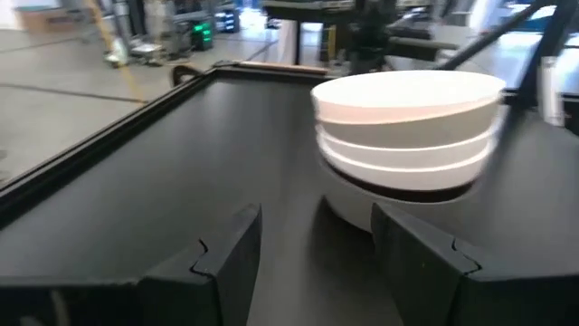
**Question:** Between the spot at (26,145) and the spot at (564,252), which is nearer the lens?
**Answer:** spot at (564,252)

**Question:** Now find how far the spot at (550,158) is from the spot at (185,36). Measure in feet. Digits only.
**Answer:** 18.7

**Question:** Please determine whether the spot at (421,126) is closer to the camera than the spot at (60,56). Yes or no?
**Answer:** yes

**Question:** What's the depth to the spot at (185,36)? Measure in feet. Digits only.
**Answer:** 16.8

